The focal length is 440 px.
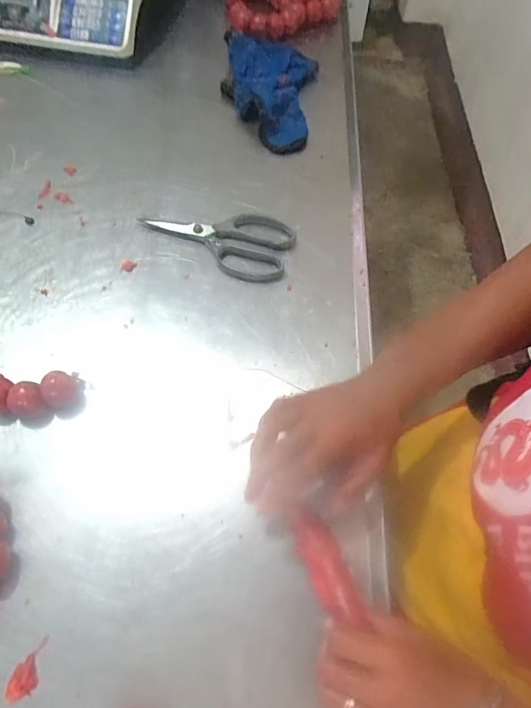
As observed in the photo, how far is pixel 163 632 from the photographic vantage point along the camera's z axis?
36.6 centimetres

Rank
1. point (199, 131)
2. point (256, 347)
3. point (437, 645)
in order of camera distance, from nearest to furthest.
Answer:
1. point (437, 645)
2. point (256, 347)
3. point (199, 131)

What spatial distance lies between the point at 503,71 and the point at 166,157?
1125 millimetres

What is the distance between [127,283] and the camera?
0.55m

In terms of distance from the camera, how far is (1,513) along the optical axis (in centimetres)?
40.1

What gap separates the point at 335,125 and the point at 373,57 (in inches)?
67.63

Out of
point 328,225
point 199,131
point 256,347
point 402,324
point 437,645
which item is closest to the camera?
point 437,645

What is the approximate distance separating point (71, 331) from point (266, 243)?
0.27m

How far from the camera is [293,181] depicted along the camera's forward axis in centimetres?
63.9

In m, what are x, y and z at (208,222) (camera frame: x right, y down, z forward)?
(-0.077, -0.177, 0.596)

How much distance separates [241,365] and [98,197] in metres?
0.31

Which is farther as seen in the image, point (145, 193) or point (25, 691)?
point (145, 193)

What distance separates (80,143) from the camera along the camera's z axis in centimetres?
65.0

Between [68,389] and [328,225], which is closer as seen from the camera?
[68,389]

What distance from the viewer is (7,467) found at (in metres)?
0.43

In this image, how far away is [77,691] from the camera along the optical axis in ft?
1.14

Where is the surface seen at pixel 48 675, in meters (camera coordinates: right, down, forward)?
(-0.178, 0.264, 0.352)

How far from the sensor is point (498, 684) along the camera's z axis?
294 mm

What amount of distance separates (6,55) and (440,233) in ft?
4.66

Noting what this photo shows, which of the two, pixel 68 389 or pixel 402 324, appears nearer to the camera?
pixel 68 389

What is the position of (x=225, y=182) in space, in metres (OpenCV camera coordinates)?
(-0.057, -0.245, 0.636)

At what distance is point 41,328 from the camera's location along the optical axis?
20.20 inches

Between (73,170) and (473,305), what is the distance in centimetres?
55.5
